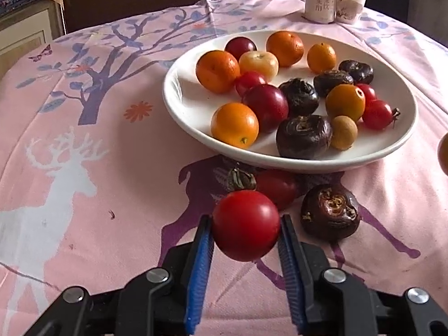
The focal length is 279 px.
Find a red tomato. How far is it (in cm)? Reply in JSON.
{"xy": [246, 231], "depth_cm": 10.5}
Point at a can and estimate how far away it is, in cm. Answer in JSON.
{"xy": [321, 1], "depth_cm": 48.0}
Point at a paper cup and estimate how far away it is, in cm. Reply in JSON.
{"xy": [351, 1], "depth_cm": 47.8}
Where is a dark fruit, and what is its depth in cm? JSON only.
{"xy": [330, 213], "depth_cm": 16.9}
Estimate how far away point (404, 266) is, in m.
0.155
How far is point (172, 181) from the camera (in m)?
0.215
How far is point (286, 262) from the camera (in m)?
0.096
